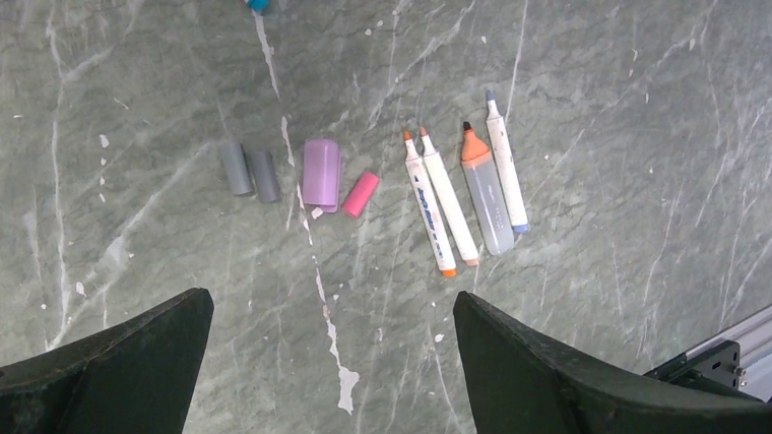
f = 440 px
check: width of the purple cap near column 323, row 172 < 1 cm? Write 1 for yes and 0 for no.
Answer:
0
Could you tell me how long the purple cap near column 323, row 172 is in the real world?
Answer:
4.0 cm
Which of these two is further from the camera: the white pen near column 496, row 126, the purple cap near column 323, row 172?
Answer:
the white pen
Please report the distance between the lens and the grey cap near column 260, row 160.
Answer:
26.4 cm
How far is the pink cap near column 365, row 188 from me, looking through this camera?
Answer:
29.1 cm
